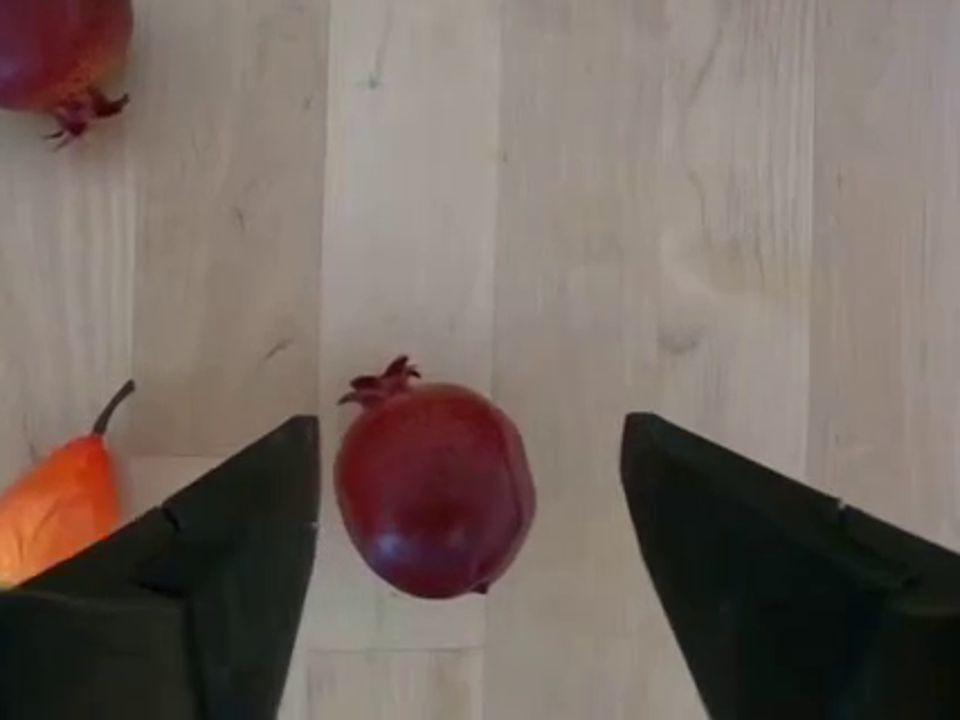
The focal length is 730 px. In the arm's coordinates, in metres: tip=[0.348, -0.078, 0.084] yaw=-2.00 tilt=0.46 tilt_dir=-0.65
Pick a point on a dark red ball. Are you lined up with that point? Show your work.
Dark red ball: at (435, 487)
Where the gripper would land: (418, 421)
Offset right in the image ≈ 0.003 m
Offset up in the image ≈ -0.014 m
Image right, in the arm's axes = (cos(yaw), sin(yaw)) = (cos(-2.00), sin(-2.00)) = (-0.416, -0.909)
Image up, in the arm's axes = (-sin(yaw), cos(yaw)) = (0.909, -0.416)
Move = offset right × image right + offset up × image up = 0.003 × (-0.416, -0.909) + (-0.014) × (0.909, -0.416) = (-0.014, 0.003) m
New position = tip + move = (0.348, -0.078) + (-0.014, 0.003) = (0.334, -0.075) m
Length of the move = √((-0.014)² + 0.003²) = 0.014 m
Lined up (within 0.02 m)? 0.014 < 0.02, so yes
